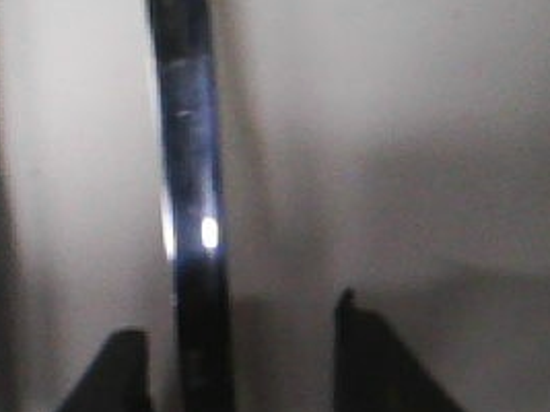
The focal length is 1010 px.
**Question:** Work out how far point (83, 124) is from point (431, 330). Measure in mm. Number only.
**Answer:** 49

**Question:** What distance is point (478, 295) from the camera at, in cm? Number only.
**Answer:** 12.6

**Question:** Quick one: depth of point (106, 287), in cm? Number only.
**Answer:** 12.8

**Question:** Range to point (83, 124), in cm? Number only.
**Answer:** 12.2

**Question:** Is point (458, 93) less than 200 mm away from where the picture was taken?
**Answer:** yes

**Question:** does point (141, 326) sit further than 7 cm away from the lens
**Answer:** yes

